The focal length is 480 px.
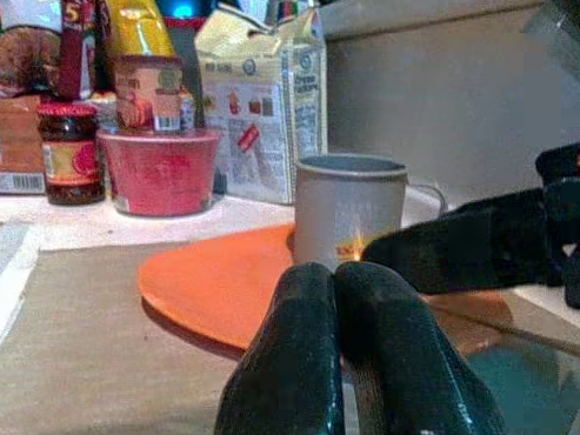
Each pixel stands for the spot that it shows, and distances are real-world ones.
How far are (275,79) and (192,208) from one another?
0.153 m

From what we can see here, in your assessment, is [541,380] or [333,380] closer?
[333,380]

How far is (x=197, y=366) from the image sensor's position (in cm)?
22.9

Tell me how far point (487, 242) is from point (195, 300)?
0.165 meters

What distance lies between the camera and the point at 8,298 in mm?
292

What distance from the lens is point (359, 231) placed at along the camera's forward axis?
0.995 feet

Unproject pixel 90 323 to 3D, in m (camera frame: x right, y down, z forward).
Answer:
(-0.111, 0.059, 0.264)

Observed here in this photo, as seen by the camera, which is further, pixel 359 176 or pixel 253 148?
pixel 253 148

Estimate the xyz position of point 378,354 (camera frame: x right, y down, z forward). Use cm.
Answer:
(1.3, 2.0, 6.9)

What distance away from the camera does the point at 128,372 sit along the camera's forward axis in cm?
22.2

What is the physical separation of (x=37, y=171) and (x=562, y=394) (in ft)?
1.733

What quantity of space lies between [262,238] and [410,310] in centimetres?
31.4

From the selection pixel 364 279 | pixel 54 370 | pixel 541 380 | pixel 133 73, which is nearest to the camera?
pixel 364 279

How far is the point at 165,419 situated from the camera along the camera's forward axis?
198 millimetres

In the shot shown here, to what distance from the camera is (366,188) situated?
295 millimetres

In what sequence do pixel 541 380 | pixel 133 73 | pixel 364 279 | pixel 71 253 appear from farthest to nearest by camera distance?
pixel 133 73
pixel 71 253
pixel 541 380
pixel 364 279

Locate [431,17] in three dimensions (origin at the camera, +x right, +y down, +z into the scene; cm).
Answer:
(12.4, -17.5, 42.1)

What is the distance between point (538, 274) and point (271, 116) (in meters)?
0.367

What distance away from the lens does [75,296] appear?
297 millimetres

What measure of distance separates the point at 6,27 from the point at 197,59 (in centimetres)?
19.4

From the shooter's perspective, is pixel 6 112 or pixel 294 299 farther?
pixel 6 112

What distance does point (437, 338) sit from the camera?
0.226 feet

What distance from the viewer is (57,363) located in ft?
0.743
